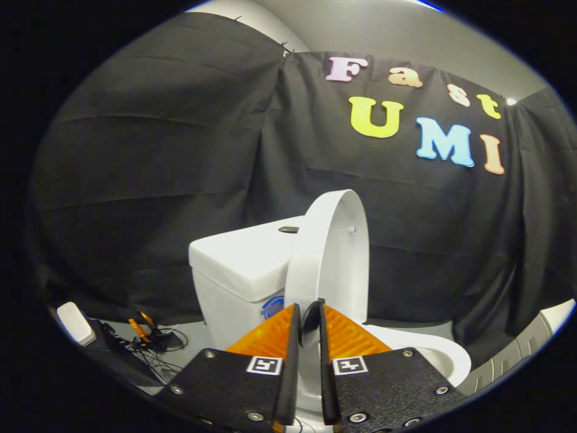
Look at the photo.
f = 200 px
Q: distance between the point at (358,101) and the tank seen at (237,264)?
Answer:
Around 131.8 centimetres.
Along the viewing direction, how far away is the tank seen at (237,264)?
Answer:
Around 17.5 centimetres.
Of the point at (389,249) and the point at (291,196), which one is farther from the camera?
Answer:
The point at (291,196).
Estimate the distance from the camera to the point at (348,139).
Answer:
Around 102.5 centimetres.
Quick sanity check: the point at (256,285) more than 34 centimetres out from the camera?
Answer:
No.
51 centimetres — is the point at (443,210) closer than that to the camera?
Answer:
No.
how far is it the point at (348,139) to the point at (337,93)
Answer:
Around 44.3 centimetres.
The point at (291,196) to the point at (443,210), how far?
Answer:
Around 86.2 centimetres.
